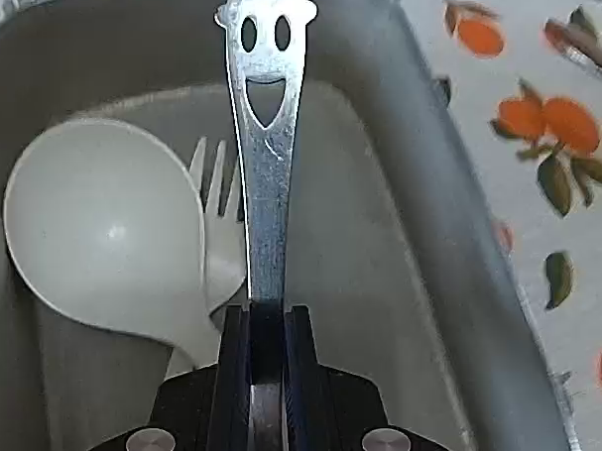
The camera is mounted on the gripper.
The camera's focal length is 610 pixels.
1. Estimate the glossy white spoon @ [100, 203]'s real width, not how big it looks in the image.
about 5.2 centimetres
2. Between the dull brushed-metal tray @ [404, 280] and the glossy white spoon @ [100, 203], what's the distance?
about 9.3 centimetres
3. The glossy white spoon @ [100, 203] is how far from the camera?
about 16.4 centimetres
